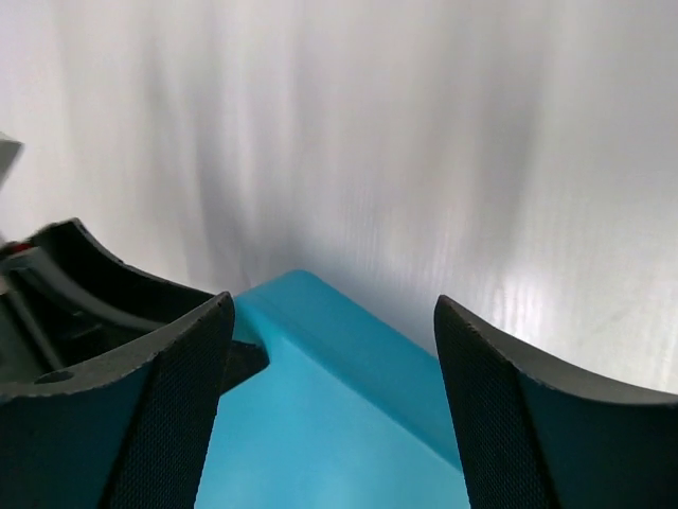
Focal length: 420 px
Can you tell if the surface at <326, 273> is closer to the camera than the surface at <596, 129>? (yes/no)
No.

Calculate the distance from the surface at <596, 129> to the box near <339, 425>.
About 17.7 centimetres.

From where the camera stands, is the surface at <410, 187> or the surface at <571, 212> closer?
The surface at <571, 212>.

